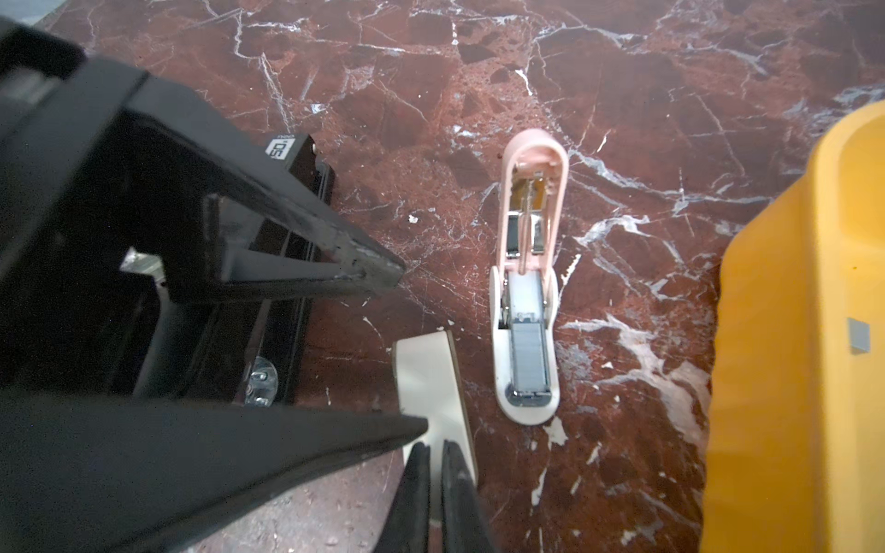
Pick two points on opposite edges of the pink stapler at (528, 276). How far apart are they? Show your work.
Actual size ≈ 2.9 cm
Edges: (490, 275), (555, 277)
Size in the image = √((555 − 490)² + (277 − 275)²) = 65 px
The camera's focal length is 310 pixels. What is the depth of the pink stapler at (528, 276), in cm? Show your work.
Distance = focal length × actual size ÷ size in the image = 310 × 2.9 ÷ 65 = 13.8 cm
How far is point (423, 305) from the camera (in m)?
0.166
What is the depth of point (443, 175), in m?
0.199
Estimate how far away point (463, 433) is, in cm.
10.6
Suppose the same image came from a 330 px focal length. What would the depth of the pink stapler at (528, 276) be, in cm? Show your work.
Distance = focal length × actual size ÷ size in the image = 330 × 2.9 ÷ 65 = 14.7 cm
